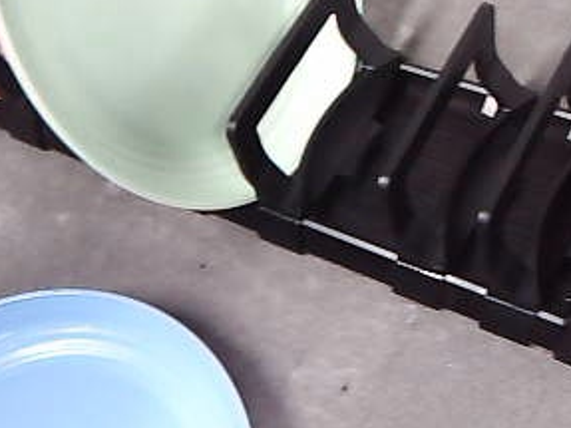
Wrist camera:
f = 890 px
The spot at pixel (325, 170) is at a depth of 42.8 centimeters.
From the viewpoint of this photo, the spot at pixel (562, 389) is 37.5 centimeters away.
Between the spot at pixel (442, 40) and the spot at pixel (285, 293), the one closer to the camera is the spot at pixel (285, 293).
As far as I can tell, the spot at pixel (66, 40) is 37.8 centimeters from the camera.
